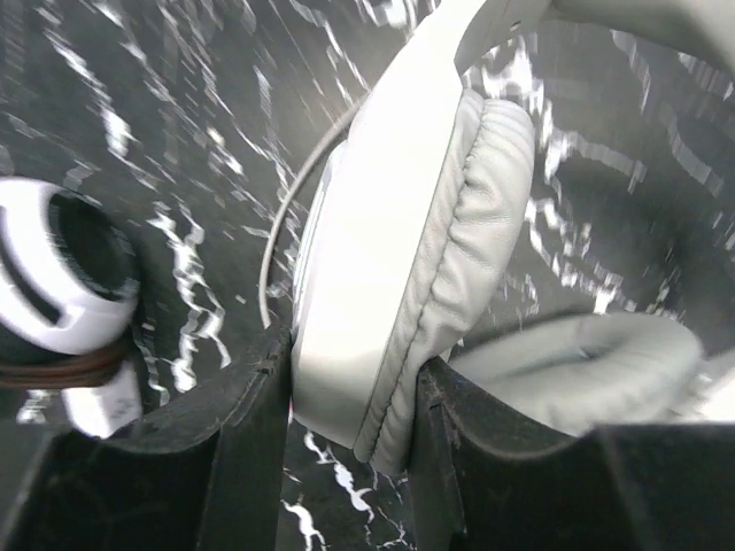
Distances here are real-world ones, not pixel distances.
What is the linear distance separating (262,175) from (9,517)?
28.1 centimetres

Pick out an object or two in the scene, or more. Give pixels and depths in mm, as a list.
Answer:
- grey headset (415, 241): 109 mm

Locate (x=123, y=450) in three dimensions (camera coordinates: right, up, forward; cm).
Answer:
(-2.1, -1.5, 4.1)

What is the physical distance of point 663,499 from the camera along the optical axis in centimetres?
3.2

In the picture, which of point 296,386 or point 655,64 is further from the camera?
point 655,64

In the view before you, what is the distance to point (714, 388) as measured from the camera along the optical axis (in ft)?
0.541

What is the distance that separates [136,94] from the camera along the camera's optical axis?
31.4 cm

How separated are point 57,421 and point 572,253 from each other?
1.060 feet

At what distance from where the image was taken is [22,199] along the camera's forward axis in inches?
8.95

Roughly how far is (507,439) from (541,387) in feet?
0.398

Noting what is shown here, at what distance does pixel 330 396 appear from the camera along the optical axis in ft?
0.382

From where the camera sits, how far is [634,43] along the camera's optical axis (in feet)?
0.921

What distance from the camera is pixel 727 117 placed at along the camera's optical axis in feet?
0.891

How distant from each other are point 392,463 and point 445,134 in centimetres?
8.0

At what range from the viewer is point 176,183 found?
30.5 centimetres

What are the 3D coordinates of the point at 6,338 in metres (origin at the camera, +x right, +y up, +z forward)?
(-0.163, -0.028, 0.217)

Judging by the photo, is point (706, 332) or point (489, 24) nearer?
point (489, 24)

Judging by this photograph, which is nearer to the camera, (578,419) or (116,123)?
(578,419)
